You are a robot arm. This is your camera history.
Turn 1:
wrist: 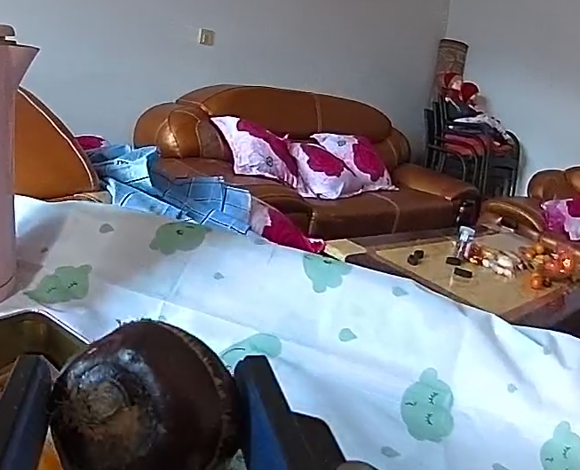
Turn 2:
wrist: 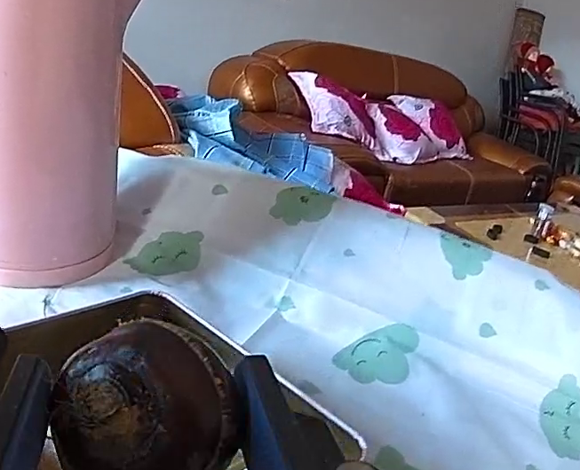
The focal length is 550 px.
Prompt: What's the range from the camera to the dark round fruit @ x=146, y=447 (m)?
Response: I'd say 0.1 m.

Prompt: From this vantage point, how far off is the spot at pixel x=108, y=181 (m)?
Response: About 0.4 m from the camera.

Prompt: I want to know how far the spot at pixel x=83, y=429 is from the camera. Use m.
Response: About 0.1 m.

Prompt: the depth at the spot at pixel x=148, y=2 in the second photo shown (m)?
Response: Approximately 2.4 m.

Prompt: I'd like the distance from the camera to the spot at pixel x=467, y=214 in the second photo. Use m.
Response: Around 2.0 m.

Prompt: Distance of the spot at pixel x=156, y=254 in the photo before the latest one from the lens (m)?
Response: 0.5 m, roughly.

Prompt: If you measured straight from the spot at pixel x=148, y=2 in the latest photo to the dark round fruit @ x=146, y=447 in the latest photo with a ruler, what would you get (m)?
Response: approx 2.6 m

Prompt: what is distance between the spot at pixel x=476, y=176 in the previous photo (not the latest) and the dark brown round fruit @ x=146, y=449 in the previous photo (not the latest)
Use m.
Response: I'd say 4.1 m.

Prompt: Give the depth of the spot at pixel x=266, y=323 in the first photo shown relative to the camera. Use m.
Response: It's about 0.4 m away.

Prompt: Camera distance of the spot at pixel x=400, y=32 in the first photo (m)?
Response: 4.1 m, roughly.

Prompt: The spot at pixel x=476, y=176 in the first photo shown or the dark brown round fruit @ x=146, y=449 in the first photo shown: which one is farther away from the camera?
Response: The spot at pixel x=476, y=176 in the first photo shown, it's more distant.

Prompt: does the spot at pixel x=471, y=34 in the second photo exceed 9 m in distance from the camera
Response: no

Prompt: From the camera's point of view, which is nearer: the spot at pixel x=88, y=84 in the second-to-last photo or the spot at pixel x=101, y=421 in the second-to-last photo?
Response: The spot at pixel x=101, y=421 in the second-to-last photo, I think.

